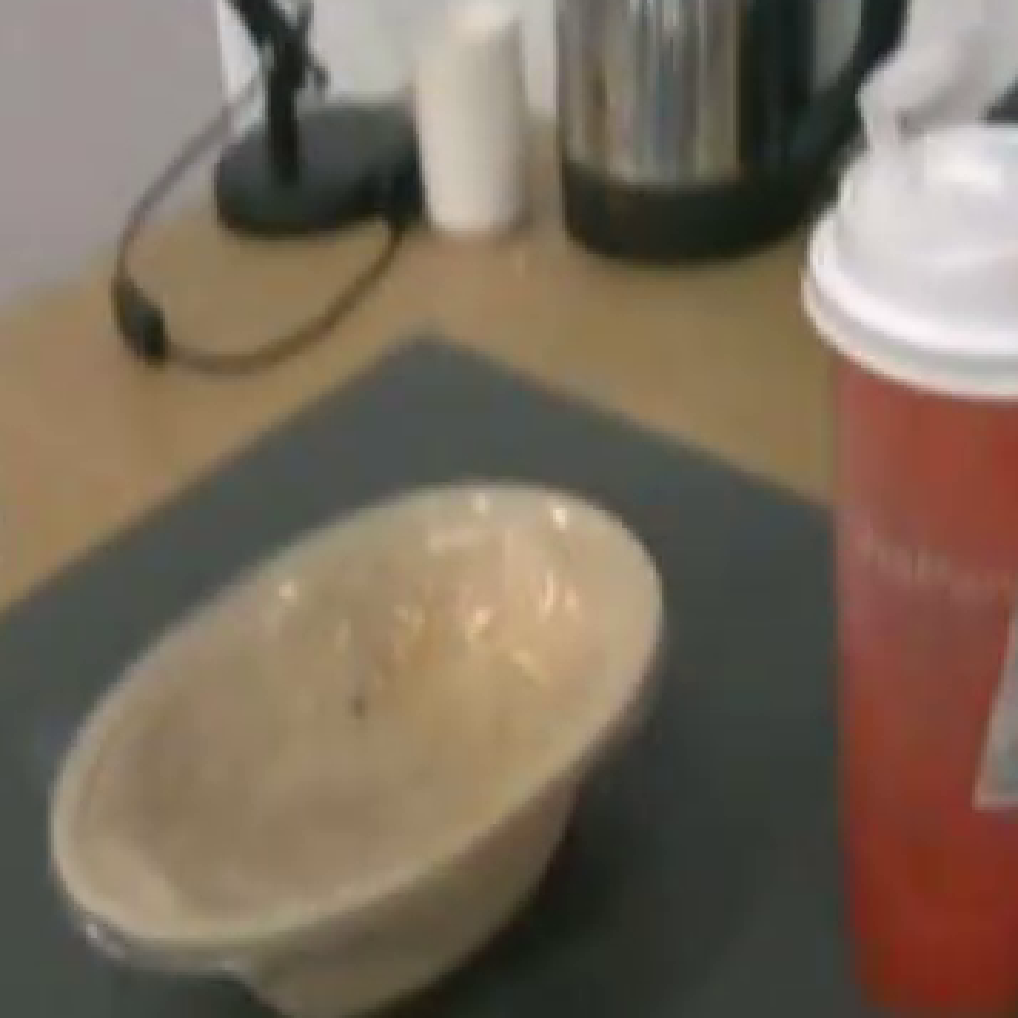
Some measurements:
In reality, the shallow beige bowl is 137 mm wide.
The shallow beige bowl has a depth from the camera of 486 mm.
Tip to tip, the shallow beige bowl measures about 209 mm.
